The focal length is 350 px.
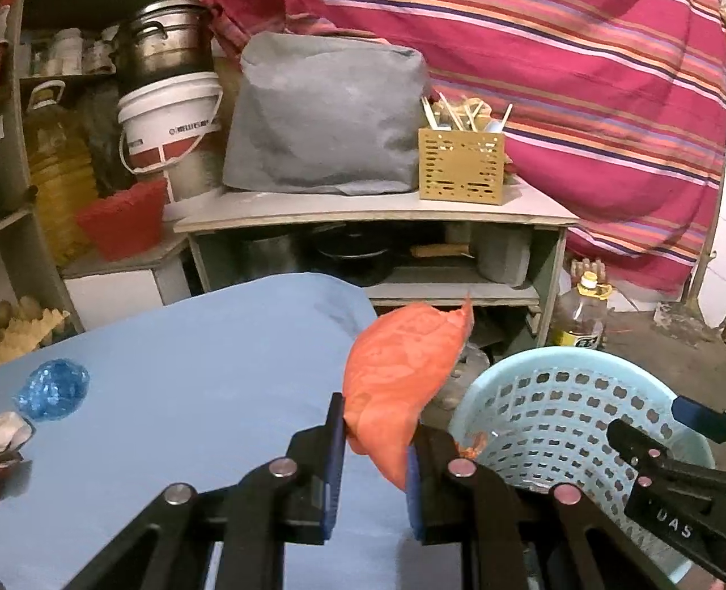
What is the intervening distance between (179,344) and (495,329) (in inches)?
32.22

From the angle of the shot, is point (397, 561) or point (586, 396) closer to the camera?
point (397, 561)

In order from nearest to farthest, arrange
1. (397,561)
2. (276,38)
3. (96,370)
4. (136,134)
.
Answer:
(397,561) → (96,370) → (276,38) → (136,134)

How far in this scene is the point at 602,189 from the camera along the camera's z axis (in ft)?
2.85

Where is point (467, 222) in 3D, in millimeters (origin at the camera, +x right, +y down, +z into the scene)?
(239, -169, 768)

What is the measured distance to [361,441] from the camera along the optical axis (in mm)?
100

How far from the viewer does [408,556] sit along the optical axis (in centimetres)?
16.7

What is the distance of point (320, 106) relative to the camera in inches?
23.26

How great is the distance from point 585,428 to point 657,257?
114.1 centimetres

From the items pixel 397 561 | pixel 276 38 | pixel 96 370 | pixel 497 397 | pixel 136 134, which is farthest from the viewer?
pixel 136 134

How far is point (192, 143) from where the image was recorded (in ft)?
2.40

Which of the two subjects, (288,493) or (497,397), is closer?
(288,493)

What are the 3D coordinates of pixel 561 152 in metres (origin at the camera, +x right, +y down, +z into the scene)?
(0.581, -0.426, 0.845)

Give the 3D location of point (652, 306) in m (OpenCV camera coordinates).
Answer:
(1.253, 0.035, 1.126)

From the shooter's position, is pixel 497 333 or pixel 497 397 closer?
pixel 497 397

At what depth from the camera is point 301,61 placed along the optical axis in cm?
57.2

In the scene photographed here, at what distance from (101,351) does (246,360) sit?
0.23m

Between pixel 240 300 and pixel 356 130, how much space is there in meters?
0.38

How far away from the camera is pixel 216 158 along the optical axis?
0.81 m

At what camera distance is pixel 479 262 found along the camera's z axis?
29.70 inches

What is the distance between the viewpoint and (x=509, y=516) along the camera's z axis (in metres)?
0.06

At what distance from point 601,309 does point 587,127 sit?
542 mm

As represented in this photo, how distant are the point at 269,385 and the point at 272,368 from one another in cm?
2.4
